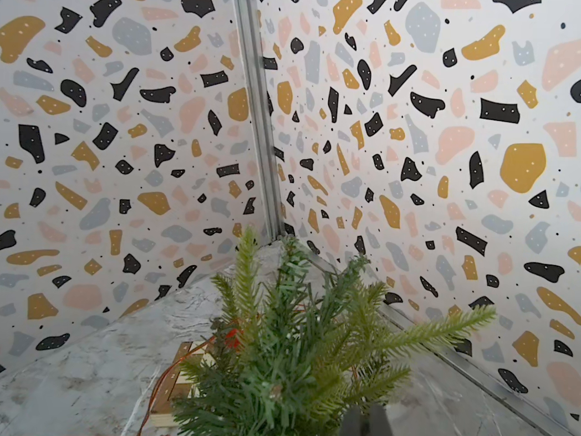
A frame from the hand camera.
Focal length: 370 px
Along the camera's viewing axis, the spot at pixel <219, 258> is 95.0 centimeters out.
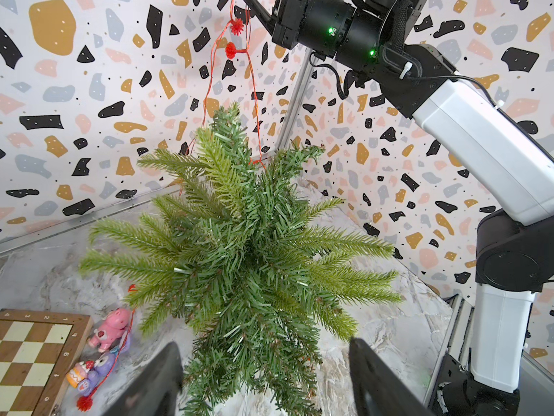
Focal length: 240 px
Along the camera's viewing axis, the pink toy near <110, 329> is 37.7 centimeters out.
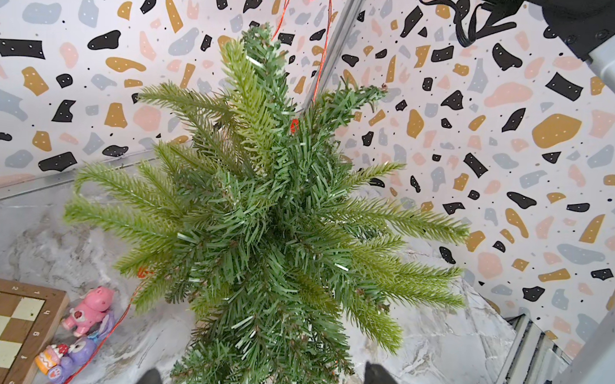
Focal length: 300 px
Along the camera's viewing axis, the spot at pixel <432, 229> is 21.7 centimeters out.
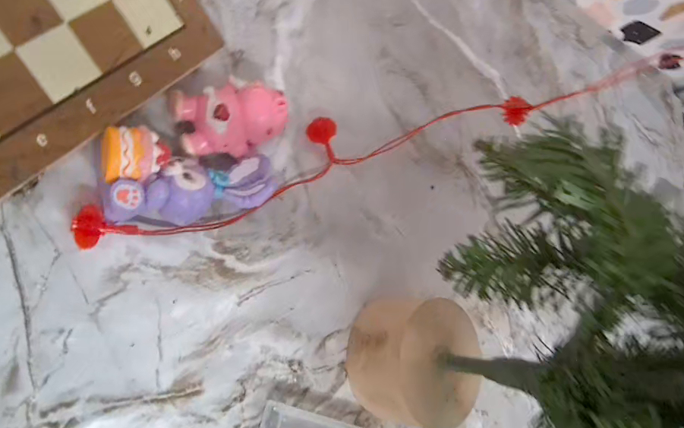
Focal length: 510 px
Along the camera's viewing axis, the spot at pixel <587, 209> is 19.3 centimeters out.
